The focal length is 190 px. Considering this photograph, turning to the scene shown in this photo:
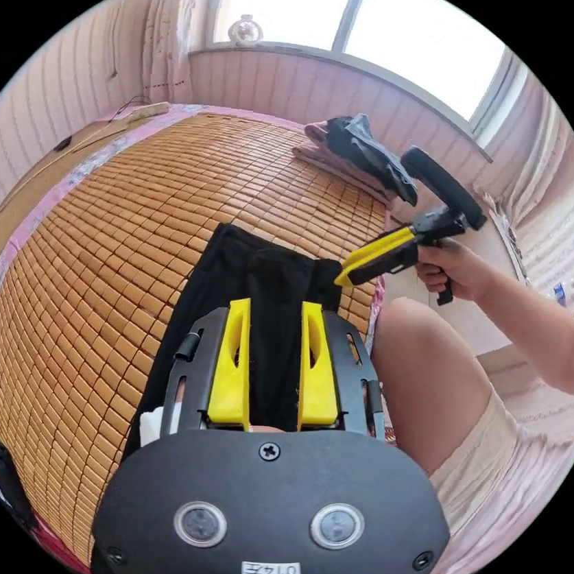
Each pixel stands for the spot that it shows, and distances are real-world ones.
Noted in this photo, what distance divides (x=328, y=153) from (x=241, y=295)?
18.13 inches

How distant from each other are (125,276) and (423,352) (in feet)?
1.527

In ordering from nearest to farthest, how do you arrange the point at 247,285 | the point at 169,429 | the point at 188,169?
the point at 169,429 < the point at 247,285 < the point at 188,169

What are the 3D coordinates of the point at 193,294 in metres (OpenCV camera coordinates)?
(-0.129, 0.009, 0.246)

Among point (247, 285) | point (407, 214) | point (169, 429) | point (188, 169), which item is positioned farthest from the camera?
point (407, 214)

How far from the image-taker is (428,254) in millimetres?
182

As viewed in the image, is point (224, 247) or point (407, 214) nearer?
point (224, 247)

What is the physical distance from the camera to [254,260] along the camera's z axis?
0.947 feet

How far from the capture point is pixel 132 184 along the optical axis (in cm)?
32.9

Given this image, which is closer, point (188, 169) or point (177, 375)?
point (177, 375)

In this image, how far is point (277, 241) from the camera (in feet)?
1.046

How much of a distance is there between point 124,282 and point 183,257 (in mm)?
103

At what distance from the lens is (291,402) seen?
0.208 m

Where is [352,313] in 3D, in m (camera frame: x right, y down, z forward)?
(0.102, 0.040, 0.287)

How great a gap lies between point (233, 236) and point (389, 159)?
421 millimetres

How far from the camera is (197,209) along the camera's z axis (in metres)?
0.322

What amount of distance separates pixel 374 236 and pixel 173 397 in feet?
1.411

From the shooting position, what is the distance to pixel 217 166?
0.402 m

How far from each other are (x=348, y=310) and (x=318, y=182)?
1.086 ft

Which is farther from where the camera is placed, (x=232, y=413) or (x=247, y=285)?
(x=247, y=285)

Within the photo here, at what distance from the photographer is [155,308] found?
0.225 meters

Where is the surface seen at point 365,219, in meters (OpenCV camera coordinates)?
(0.181, -0.155, 0.410)

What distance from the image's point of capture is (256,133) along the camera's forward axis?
53.6 cm
